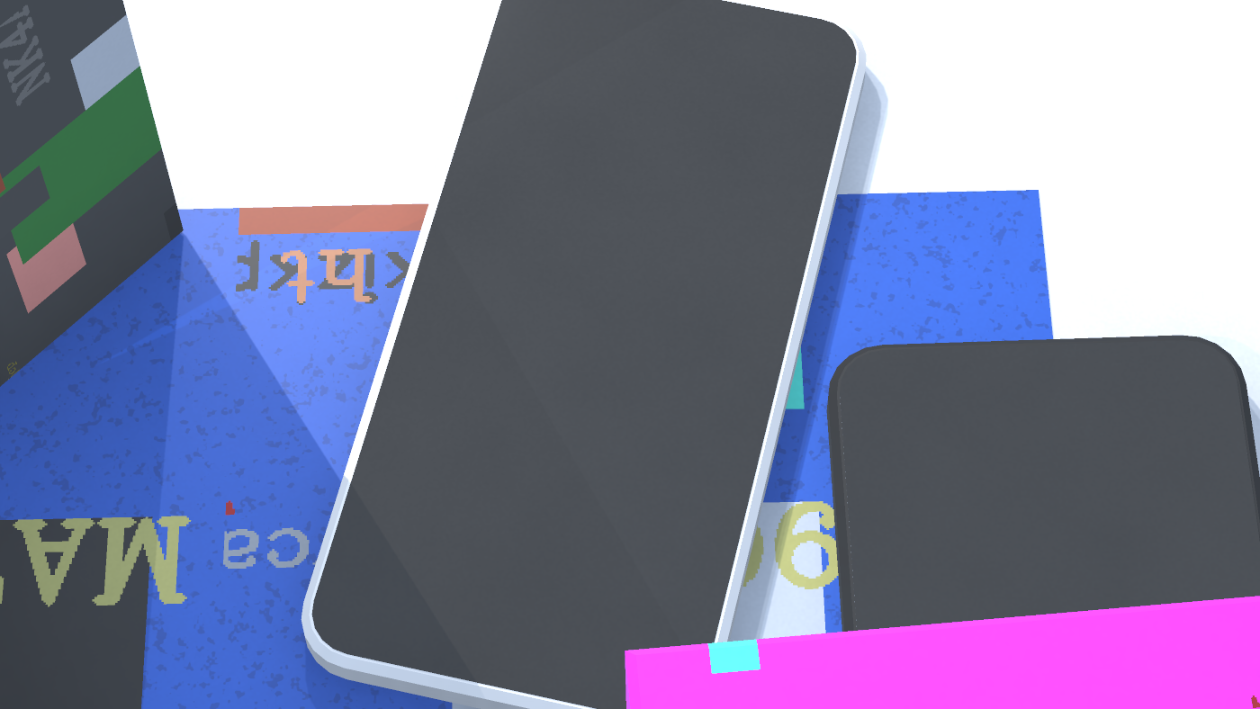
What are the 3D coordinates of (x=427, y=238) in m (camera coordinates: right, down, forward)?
(-0.037, -0.021, 0.570)

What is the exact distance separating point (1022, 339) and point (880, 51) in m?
0.068

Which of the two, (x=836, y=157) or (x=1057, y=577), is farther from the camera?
(x=836, y=157)

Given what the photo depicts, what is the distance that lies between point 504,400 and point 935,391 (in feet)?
0.252

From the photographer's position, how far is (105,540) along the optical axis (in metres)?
0.551

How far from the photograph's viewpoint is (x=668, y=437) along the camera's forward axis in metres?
0.550

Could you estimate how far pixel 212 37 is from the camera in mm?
602

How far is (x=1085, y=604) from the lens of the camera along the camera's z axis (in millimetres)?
534

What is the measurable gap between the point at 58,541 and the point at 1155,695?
34.7cm

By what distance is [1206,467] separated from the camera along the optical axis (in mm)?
546

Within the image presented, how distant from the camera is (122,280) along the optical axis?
1.885ft

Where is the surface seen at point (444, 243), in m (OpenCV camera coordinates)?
(-0.034, -0.020, 0.570)

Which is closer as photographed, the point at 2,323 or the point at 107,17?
the point at 107,17

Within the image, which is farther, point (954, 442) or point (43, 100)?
point (954, 442)

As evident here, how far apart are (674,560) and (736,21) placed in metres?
0.114

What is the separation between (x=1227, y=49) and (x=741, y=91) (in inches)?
3.77

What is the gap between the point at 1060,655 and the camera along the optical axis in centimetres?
23.5

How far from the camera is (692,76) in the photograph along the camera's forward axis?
1.925ft

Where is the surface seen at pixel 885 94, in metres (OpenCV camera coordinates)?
(0.049, -0.050, 0.595)

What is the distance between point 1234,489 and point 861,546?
67mm

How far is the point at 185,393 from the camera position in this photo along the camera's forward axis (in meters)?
0.565
